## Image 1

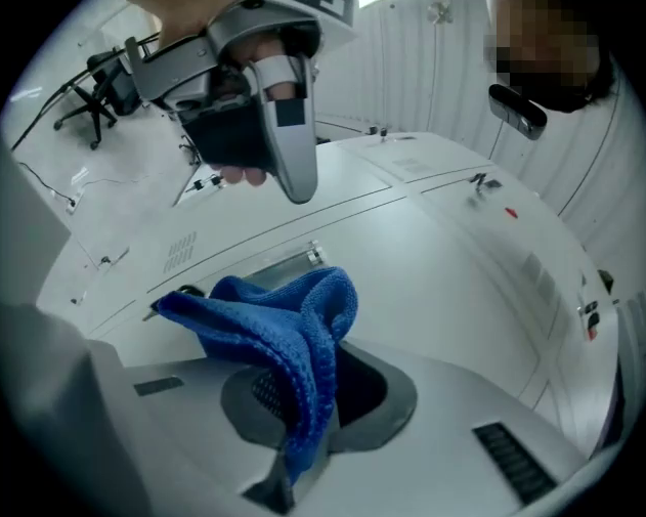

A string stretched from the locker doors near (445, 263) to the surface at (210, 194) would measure 45 cm.
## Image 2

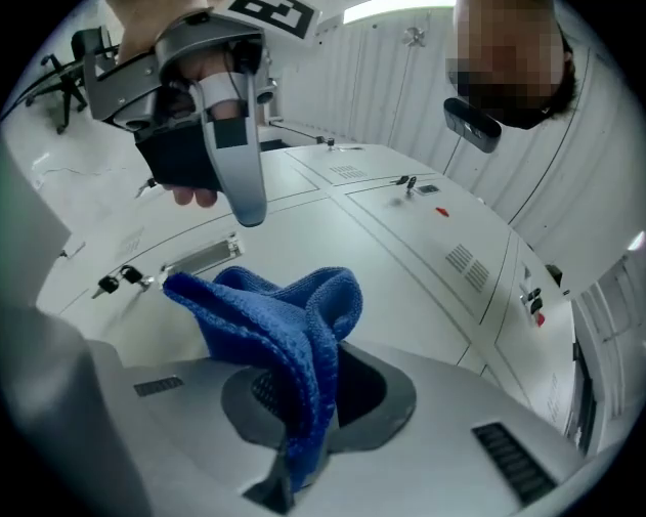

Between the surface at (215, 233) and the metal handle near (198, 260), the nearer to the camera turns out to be the metal handle near (198, 260).
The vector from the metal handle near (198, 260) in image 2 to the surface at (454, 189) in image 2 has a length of 60 cm.
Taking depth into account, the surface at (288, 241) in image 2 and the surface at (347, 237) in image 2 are 7 cm apart.
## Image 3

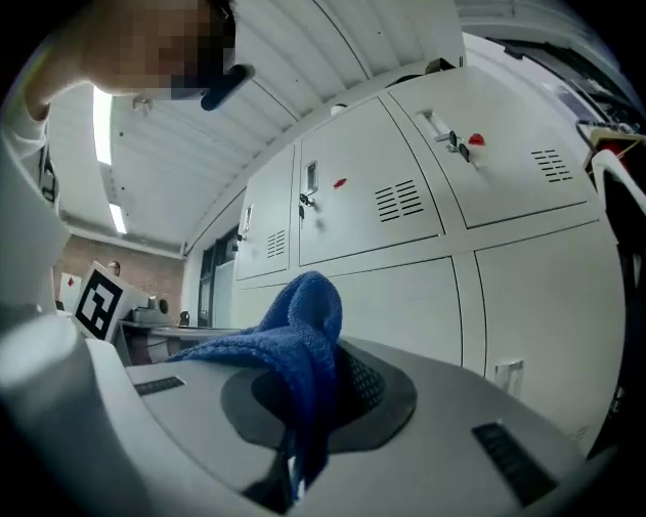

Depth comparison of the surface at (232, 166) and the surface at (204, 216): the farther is the surface at (204, 216).
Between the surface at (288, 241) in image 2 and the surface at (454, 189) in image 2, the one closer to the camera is the surface at (288, 241) in image 2.
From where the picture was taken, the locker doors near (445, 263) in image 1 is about 13 cm away.
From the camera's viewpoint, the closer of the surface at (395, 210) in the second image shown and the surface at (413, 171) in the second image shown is the surface at (395, 210) in the second image shown.
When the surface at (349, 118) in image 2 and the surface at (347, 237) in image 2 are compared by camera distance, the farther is the surface at (349, 118) in image 2.
